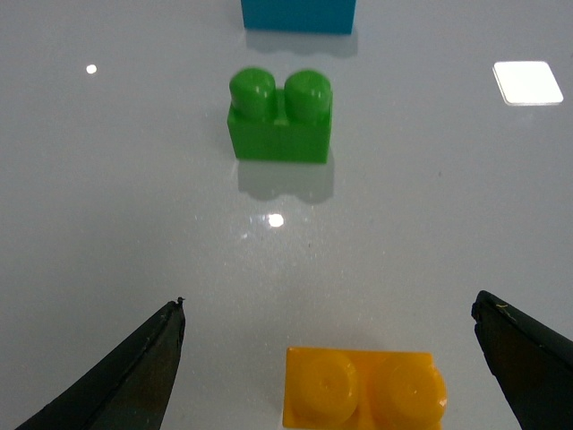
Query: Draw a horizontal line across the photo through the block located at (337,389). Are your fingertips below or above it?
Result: above
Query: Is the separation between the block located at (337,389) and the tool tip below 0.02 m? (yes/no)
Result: no
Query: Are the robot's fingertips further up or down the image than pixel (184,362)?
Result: up
